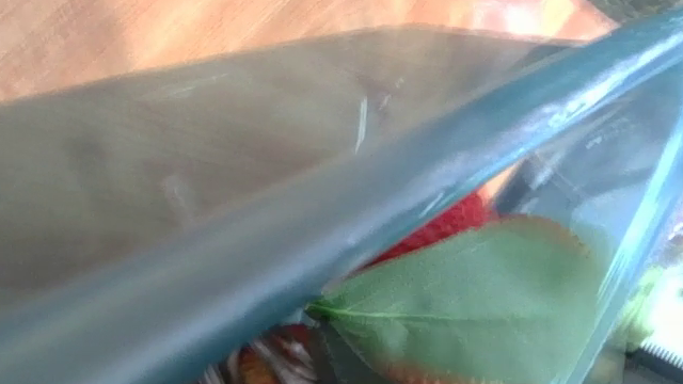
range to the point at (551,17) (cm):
30.8
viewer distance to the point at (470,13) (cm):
23.8
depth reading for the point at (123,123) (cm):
12.6
